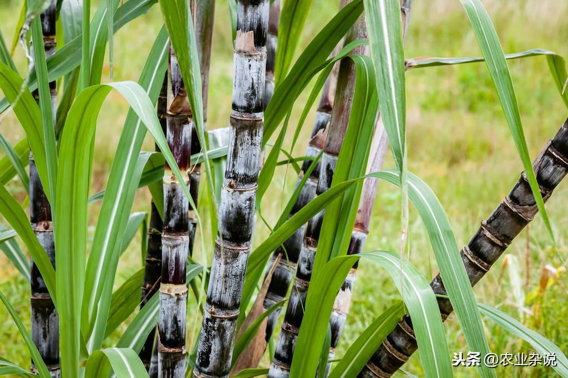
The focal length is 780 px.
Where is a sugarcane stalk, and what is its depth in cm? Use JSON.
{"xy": [175, 229], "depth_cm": 112.7}
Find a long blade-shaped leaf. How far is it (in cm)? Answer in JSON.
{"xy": [120, 192], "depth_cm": 111.3}
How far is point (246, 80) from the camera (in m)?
1.026
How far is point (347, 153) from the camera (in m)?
1.163
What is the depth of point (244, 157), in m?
1.059
